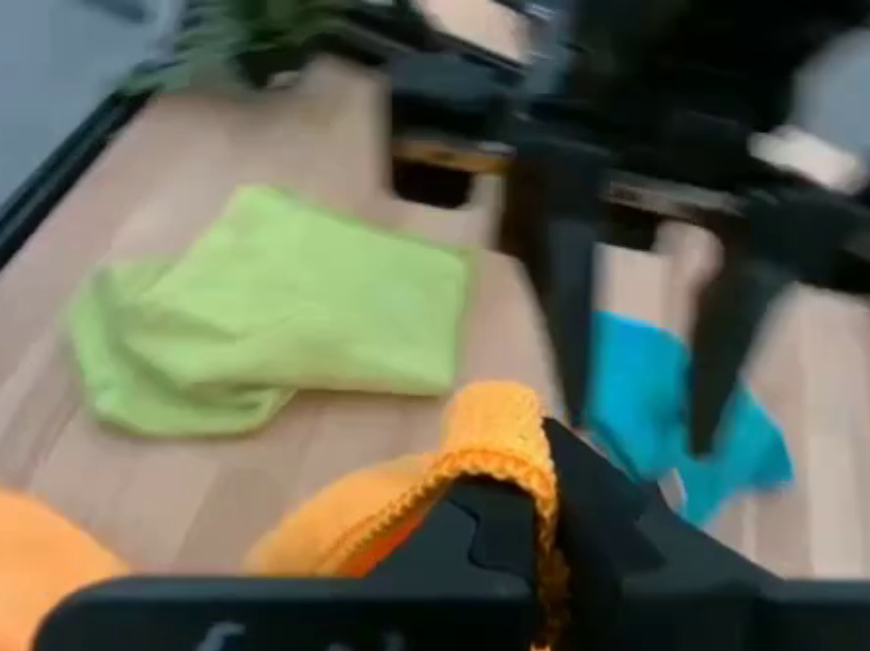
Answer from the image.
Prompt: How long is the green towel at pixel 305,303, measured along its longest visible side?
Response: 28.9 centimetres

